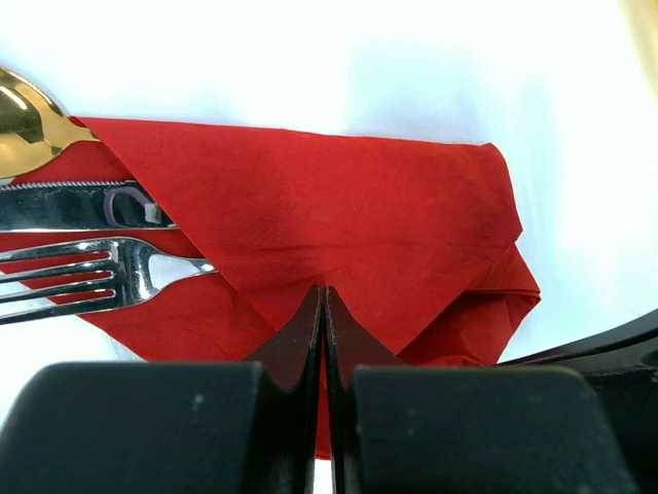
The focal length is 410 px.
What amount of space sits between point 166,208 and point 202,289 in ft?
0.108

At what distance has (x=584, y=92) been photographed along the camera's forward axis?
0.207m

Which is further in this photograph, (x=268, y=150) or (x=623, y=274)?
(x=623, y=274)

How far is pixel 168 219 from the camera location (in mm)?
149

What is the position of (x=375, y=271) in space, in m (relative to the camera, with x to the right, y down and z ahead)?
(0.017, 0.008, 0.152)

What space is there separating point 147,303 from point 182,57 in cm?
9.2

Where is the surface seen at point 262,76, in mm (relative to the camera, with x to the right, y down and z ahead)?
(-27, -68, 159)

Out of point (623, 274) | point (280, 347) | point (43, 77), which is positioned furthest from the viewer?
point (623, 274)

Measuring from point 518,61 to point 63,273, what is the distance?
0.217 m

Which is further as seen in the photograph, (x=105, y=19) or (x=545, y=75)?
(x=545, y=75)

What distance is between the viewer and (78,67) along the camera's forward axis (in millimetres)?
140

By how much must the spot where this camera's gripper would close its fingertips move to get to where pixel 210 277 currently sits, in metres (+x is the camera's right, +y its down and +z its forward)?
(-0.042, -0.008, 0.004)

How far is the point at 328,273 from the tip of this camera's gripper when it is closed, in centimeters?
1.0

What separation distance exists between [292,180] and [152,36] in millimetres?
74

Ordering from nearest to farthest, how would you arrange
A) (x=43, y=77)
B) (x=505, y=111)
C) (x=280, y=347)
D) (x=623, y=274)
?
1. (x=280, y=347)
2. (x=43, y=77)
3. (x=505, y=111)
4. (x=623, y=274)

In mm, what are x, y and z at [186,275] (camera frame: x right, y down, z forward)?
(-54, 10, 151)

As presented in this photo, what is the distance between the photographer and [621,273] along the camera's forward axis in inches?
8.92

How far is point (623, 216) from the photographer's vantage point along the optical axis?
223mm

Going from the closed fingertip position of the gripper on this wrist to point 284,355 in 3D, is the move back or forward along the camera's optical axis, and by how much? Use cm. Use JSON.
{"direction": "back", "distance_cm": 6.4}

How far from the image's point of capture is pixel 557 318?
0.215m

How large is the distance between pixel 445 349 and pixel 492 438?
140 mm

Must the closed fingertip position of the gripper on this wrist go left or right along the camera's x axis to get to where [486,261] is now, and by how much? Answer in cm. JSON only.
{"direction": "right", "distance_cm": 6.8}

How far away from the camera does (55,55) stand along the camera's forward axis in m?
0.137

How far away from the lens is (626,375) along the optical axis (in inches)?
3.92

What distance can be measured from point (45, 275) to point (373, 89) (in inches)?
5.72

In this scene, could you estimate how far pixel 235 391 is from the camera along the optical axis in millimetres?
33

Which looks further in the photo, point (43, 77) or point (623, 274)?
point (623, 274)
